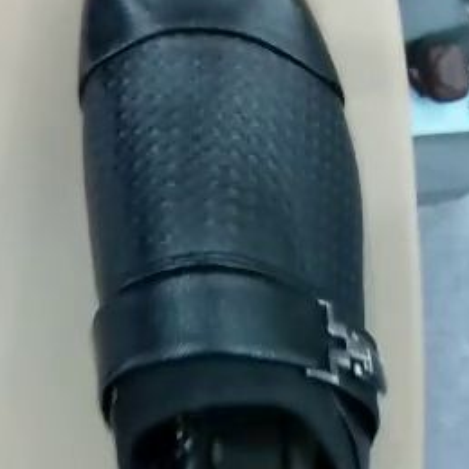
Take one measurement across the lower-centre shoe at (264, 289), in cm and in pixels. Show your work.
Physical size ≈ 7.6 cm
Opposite edges: (100, 308), (361, 279)
Size in the image = sqrt((361 - 100)^2 + (308 - 279)^2) = 263 px
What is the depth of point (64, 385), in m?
0.251
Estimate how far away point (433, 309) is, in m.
1.151
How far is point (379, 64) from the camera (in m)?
0.220
